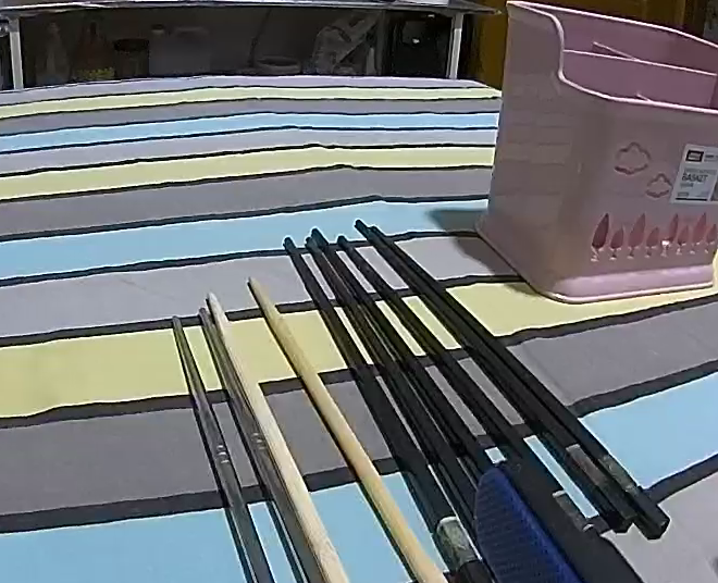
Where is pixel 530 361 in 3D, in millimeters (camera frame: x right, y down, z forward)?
(81, 32, 305)

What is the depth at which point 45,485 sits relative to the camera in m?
0.203

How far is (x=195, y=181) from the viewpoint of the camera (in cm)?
44.5

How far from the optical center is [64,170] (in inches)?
17.51

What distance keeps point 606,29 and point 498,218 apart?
0.146m

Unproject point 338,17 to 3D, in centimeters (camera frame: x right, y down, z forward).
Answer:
(-3.4, -73.7, 170.9)

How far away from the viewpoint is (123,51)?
1.545 m

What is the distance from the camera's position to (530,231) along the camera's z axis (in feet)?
1.207

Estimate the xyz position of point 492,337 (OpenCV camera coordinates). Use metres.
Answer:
(0.064, 0.022, 0.314)

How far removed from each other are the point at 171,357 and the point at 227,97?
444mm

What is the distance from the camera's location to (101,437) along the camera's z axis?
0.751 ft

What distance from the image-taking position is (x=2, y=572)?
170mm

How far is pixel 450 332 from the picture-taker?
32.1cm

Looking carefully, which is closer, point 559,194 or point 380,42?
point 559,194

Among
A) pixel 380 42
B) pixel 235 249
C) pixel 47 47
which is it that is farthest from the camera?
pixel 380 42

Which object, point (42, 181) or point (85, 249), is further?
point (42, 181)

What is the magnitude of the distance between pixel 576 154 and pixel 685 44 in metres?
0.168

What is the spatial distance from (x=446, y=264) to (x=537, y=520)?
0.288 meters

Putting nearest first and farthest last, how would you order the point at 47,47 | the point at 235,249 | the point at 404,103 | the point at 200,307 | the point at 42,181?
the point at 200,307 → the point at 235,249 → the point at 42,181 → the point at 404,103 → the point at 47,47

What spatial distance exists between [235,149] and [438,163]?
0.163 meters

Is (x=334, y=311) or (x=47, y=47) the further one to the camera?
(x=47, y=47)

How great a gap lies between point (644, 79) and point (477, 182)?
165mm

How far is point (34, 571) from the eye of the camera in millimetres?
173
